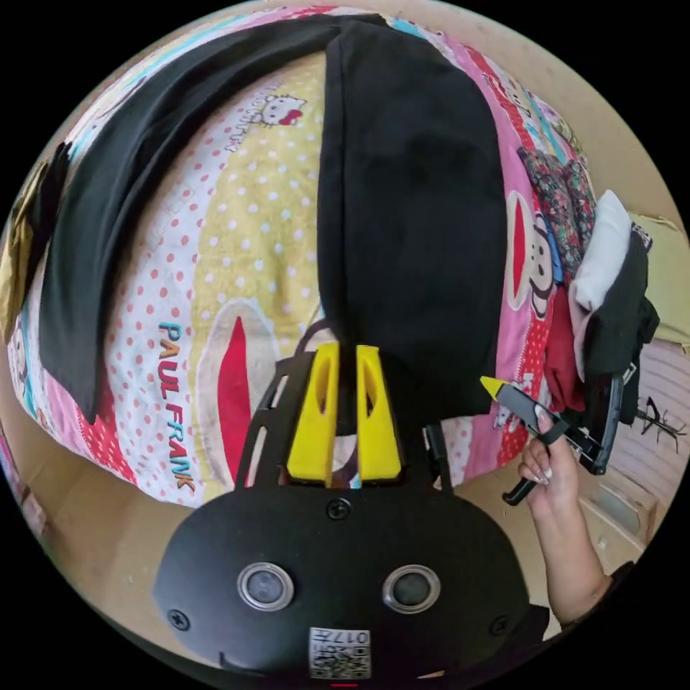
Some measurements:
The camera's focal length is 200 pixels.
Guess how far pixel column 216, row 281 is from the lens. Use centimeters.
17.7 centimeters
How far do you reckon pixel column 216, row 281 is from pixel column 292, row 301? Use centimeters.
8.6 centimeters
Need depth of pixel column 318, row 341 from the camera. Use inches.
8.5 inches
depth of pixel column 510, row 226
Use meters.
0.253 meters
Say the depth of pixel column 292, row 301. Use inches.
8.0 inches
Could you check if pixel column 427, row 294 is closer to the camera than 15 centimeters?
No
